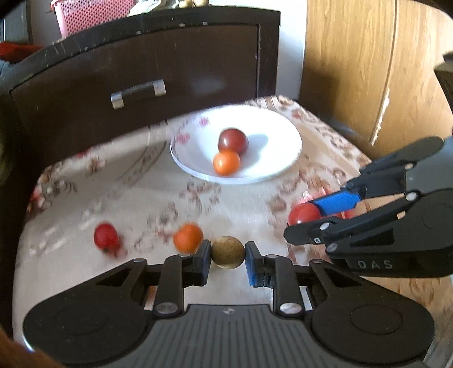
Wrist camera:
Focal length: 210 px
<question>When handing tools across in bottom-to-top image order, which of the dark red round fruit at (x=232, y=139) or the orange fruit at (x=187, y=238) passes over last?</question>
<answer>the dark red round fruit</answer>
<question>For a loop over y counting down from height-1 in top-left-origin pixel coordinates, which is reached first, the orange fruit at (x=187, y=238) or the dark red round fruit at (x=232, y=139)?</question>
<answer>the orange fruit</answer>
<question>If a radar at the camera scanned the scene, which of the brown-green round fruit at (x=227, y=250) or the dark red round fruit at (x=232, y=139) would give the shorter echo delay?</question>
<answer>the brown-green round fruit</answer>
